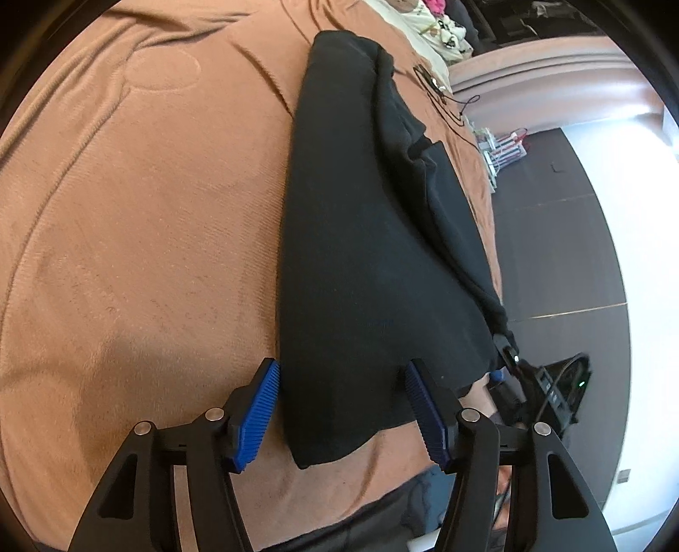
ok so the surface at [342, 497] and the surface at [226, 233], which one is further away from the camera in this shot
The surface at [342, 497].
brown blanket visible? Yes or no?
Yes.
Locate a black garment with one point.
[365, 238]
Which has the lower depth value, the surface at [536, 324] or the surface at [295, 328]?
The surface at [295, 328].
